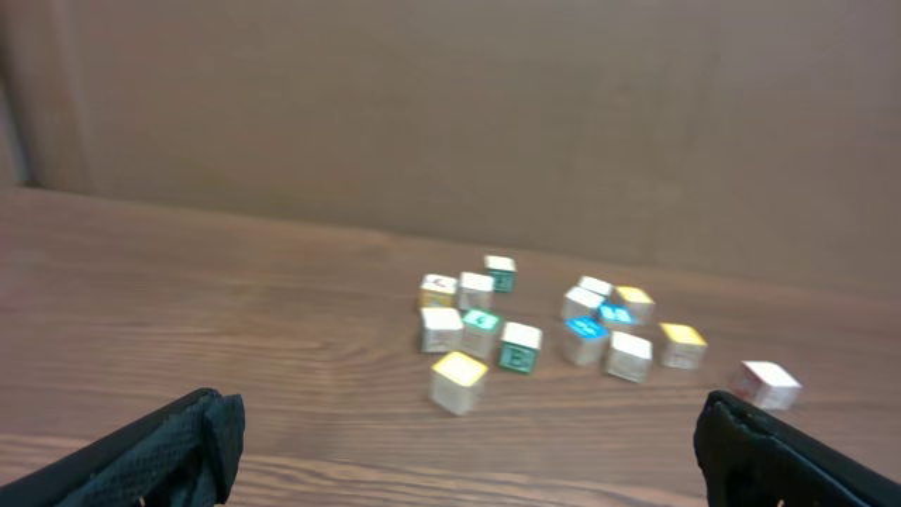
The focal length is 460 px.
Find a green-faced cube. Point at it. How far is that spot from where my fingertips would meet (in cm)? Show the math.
Where the fingertips would meet: at (447, 416), depth ~ 9.5 cm
Green-faced cube: at (521, 340), depth ~ 39.6 cm
Forward = object depth - fingertip depth = 39.6 - 9.5 = 30.1 cm
Right of the fingertips ~ 6.1 cm
Down from the fingertips ~ 4.0 cm
Total distance = sqrt(forward**2 + right**2 + down**2) = sqrt(30.1**2 + 6.1**2 + 4.0**2) = 31.0 cm
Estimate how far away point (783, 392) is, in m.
0.395
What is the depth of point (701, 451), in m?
0.092
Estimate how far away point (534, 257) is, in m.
0.629
